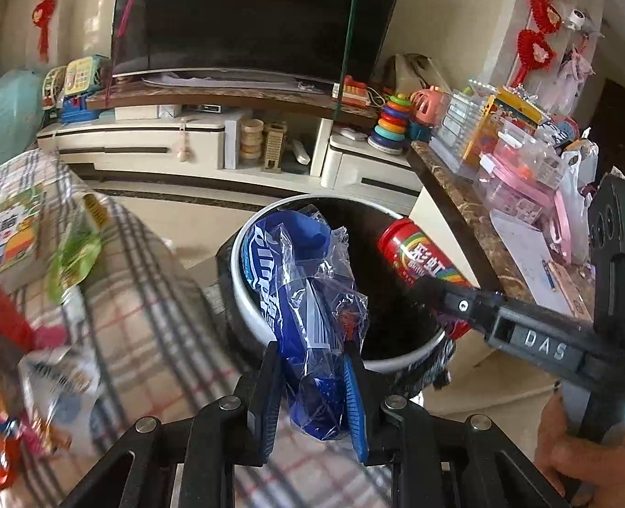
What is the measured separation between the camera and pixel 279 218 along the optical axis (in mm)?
121

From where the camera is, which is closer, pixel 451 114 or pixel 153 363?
pixel 153 363

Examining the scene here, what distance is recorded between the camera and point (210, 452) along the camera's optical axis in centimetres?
5.0

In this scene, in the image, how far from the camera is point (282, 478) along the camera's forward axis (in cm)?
12.6

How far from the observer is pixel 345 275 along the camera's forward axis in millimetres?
115

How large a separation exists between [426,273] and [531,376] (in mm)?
860

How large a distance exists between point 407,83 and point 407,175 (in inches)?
17.08

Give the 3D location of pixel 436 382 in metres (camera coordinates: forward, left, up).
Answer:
(0.218, -0.113, -0.114)

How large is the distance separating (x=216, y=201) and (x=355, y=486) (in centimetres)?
112.0

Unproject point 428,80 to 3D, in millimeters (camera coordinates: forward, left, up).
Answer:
(1003, -506, 782)

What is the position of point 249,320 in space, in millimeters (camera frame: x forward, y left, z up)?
(191, 44, -47)

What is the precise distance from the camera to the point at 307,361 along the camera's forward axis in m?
0.09

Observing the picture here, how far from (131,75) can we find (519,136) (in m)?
1.50

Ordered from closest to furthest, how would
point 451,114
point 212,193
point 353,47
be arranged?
point 451,114 < point 353,47 < point 212,193

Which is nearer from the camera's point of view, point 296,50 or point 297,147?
point 296,50

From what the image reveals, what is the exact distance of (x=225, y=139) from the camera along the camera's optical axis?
3.284 feet

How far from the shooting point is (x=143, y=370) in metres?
0.15

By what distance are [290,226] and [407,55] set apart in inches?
51.48

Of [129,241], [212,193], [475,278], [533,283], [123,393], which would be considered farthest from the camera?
[212,193]

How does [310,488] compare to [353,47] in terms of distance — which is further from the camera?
[353,47]

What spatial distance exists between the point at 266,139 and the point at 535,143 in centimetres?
94.8

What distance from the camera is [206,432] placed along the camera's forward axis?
5.7 centimetres

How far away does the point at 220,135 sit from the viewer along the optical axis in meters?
0.98
